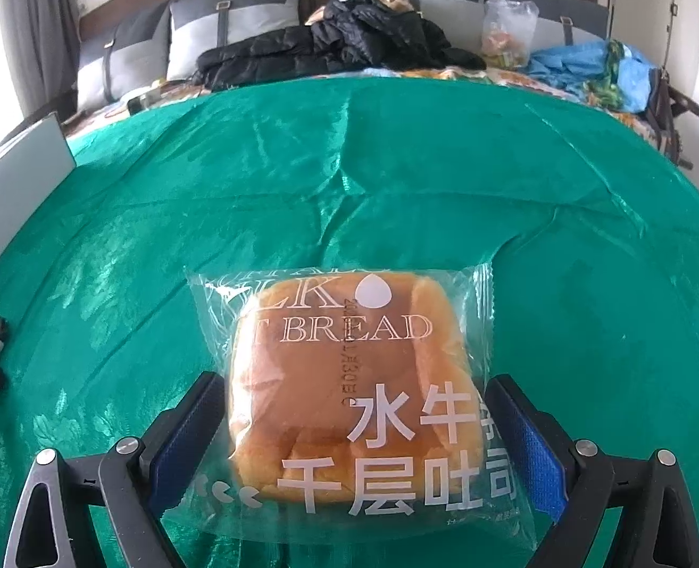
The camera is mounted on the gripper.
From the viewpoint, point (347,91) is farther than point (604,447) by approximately 11.5in.
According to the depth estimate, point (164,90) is 33.4in from the camera.
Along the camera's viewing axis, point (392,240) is 7.2in out.
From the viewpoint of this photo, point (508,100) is 14.7in away.
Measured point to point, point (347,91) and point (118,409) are 17.0in apart.
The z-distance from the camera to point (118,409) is 4.7in.
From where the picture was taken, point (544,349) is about 5.2in away.
